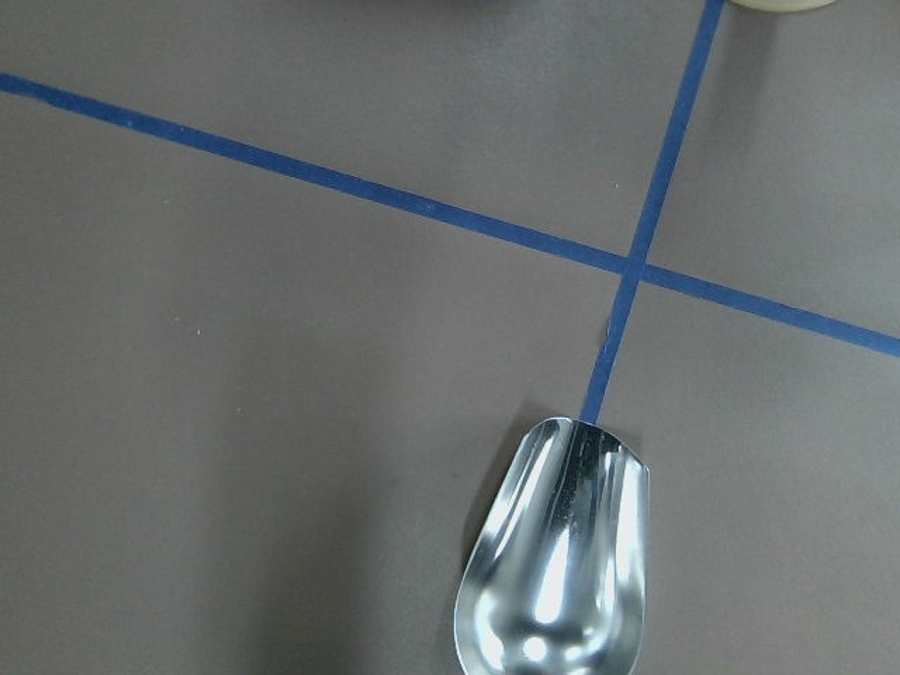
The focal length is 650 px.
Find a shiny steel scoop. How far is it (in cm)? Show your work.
Pixel: (551, 598)
Opposite edges: (476, 545), (644, 549)
Apparent size = √((644 − 476)² + (549 − 545)²) = 168 px
Physical size ≈ 9.1 cm
Depth = focal length × physical size / apparent size = 650 × 9.1 / 168 = 35.2 cm
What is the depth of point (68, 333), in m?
0.35
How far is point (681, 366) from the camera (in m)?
0.36
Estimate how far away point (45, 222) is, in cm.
35.4
